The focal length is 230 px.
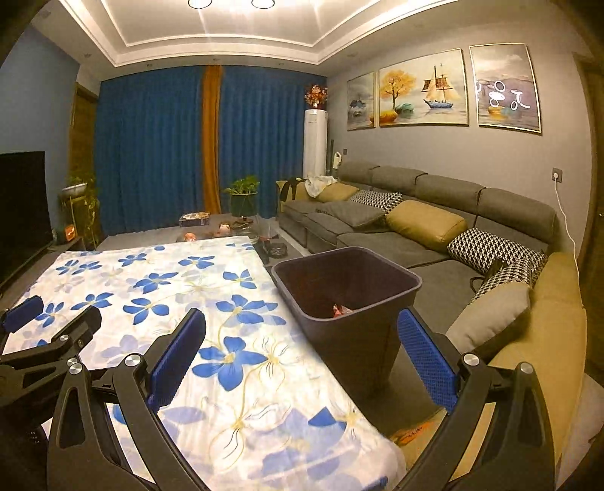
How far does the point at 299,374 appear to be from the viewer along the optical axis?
0.905ft

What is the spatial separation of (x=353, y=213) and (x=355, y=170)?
3.354 ft

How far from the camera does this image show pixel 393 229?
6.001 feet

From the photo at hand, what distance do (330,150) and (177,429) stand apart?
3757 millimetres

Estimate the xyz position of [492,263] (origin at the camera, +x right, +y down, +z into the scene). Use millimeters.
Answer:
(950, 80, 860)

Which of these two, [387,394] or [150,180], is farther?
[150,180]

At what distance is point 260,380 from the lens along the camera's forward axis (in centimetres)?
26.4

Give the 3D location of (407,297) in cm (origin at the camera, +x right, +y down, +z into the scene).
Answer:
(17.8, 8.3, 35.1)

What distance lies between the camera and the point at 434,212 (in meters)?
1.521

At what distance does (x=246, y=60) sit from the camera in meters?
2.472

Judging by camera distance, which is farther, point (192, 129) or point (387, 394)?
point (192, 129)

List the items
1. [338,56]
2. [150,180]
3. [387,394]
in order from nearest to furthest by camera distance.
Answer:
[387,394] < [338,56] < [150,180]

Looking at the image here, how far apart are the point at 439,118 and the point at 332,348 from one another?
224.0 cm

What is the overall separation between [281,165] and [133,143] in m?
2.317

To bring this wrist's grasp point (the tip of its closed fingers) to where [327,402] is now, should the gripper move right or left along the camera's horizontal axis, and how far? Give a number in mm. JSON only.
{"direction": "right", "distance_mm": 31}

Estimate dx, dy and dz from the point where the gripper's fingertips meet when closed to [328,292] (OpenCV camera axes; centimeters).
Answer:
(6.9, 7.3, 42.8)

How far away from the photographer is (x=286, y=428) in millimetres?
199

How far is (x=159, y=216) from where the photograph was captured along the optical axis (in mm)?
2973

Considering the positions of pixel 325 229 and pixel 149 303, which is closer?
pixel 149 303

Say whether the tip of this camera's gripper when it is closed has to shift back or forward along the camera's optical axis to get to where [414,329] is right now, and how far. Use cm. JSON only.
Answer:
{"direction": "back", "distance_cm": 3.7}

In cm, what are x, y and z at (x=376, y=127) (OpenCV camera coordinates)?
(92.1, -145.2, 244.5)

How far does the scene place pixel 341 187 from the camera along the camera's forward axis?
8.487ft

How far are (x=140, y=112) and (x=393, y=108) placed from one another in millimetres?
3311

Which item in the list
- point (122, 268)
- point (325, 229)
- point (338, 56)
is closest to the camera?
point (122, 268)

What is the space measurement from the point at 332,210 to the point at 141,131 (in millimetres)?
2854

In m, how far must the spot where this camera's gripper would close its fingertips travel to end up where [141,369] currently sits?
0.090

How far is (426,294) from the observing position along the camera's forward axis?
0.887 meters
